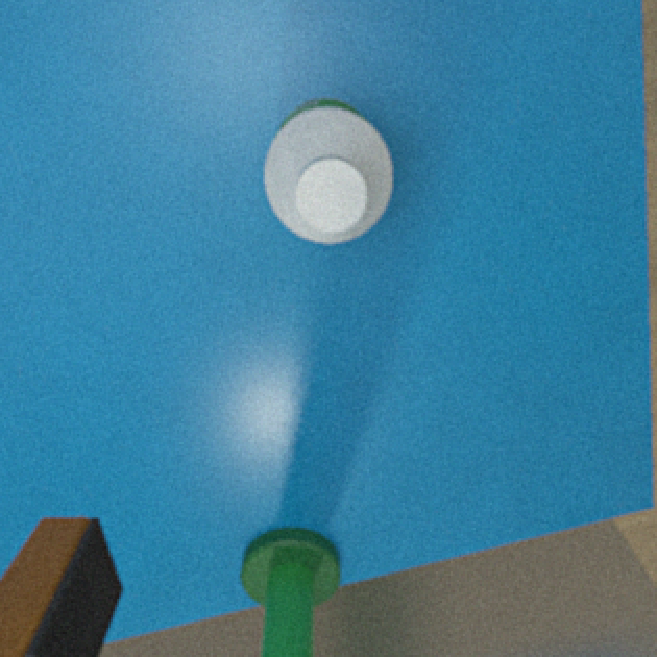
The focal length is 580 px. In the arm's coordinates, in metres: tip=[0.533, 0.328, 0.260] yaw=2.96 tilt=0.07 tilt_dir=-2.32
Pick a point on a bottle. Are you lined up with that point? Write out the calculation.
Bottle: at (328, 176)
Going straight down, the gripper lands at: (346, 226)
Offset right in the image ≈ -0.008 m
Offset up in the image ≈ 0.027 m
Image right, in the arm's axes = (cos(yaw), sin(yaw)) = (cos(2.96), sin(2.96)) = (-0.984, 0.181)
Image up, in the arm's axes = (-sin(yaw), cos(yaw)) = (-0.181, -0.984)
Move = offset right × image right + offset up × image up = -0.008 × (-0.984, 0.181) + 0.027 × (-0.181, -0.984) = (0.003, -0.028) m
Goal = tip + move = (0.533, 0.328) + (0.003, -0.028) = (0.536, 0.300) m
Distance to move = √(0.003² + (-0.028)²) = 0.028 m
Lined up (within 0.02 m)? 0.028 ≥ 0.02, so no
